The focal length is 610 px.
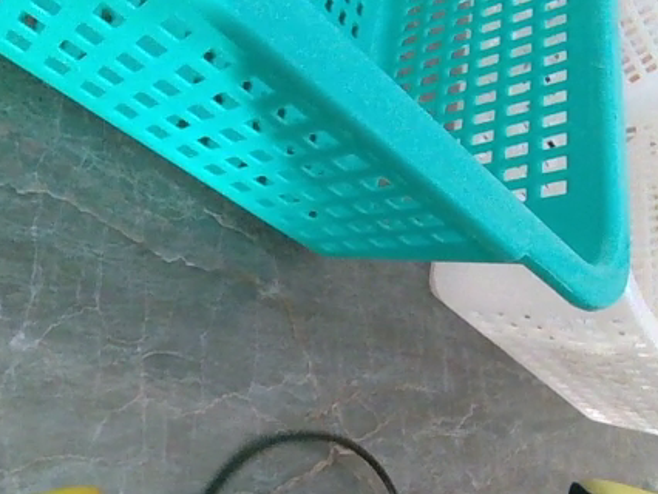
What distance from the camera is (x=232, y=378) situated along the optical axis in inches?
8.20

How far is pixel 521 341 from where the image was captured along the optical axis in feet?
0.99

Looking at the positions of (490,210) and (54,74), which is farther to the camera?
(54,74)

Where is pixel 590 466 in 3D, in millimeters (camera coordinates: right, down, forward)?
(176, 148, 397)

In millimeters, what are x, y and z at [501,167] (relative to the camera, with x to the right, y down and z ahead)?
(63, -29, 226)

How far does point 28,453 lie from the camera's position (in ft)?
0.51

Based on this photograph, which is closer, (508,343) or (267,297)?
(267,297)

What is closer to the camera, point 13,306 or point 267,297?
point 13,306

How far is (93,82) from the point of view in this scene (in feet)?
0.55

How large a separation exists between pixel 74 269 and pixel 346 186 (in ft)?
0.27

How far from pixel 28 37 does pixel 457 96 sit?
0.17 m

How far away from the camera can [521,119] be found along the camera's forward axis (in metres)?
0.23

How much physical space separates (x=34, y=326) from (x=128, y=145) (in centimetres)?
6.8

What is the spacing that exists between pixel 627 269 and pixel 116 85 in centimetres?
15.8

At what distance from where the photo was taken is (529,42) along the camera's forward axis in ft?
0.83

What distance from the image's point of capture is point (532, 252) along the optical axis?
0.15 meters

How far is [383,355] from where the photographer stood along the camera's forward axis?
0.27 metres
